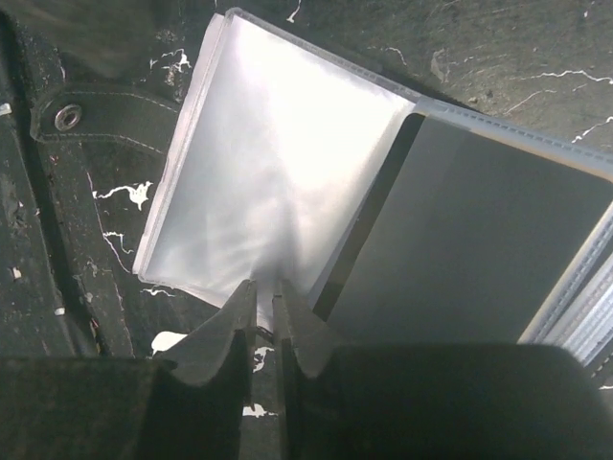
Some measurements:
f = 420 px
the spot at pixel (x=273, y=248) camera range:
14 cm
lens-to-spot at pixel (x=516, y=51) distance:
12 cm
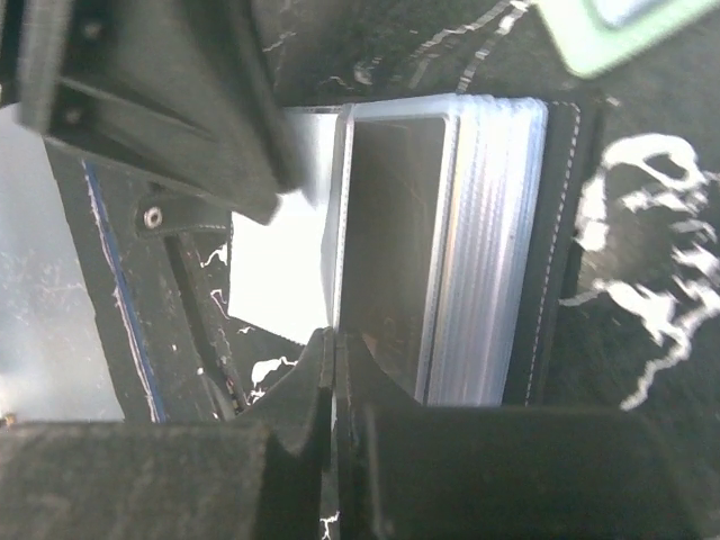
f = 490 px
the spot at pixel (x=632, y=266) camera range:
13 cm
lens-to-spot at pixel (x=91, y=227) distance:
35 cm
